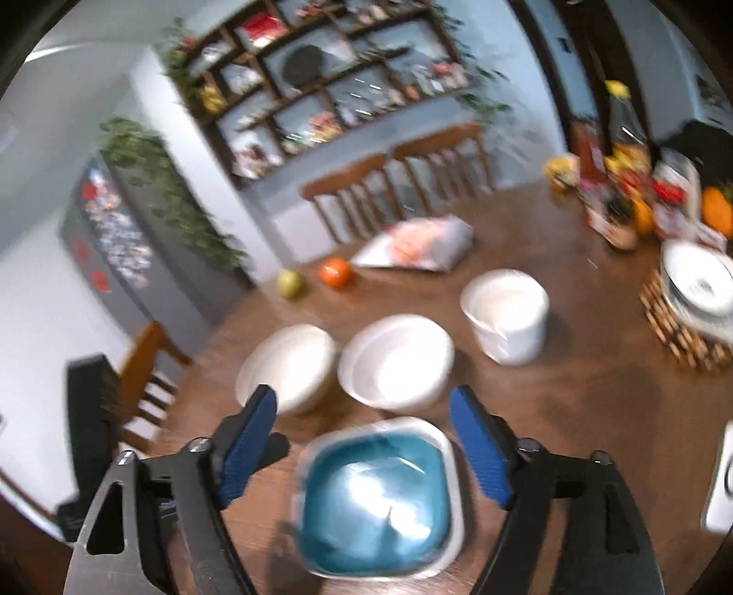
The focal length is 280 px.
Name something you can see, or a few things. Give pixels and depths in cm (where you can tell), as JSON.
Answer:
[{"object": "blue plate", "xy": [376, 503], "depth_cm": 21.2}, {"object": "woven trivet", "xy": [682, 338]}, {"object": "large bowl", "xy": [289, 366], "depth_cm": 39.4}]

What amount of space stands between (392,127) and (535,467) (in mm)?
1437

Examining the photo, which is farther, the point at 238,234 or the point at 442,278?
the point at 238,234

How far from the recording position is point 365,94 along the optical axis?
101.7 centimetres

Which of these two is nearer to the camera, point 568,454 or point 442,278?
point 568,454

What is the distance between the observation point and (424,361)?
0.315 meters

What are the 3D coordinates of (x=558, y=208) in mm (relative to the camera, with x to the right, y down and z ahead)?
(385, -207, 436)

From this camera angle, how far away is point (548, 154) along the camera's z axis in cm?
110.9

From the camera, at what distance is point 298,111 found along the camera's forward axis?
1.113 meters

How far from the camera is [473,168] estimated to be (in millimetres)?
1210

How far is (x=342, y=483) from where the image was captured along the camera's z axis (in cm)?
23.6

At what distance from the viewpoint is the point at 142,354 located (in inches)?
23.37

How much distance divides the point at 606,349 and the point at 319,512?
0.330m

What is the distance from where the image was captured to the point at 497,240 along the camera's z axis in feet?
1.460

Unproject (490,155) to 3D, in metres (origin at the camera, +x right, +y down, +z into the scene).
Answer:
(0.650, -0.806, 1.182)

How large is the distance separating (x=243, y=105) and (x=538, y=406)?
164.2cm

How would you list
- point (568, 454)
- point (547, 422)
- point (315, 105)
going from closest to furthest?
point (568, 454) < point (547, 422) < point (315, 105)

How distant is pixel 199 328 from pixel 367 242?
1.075 m
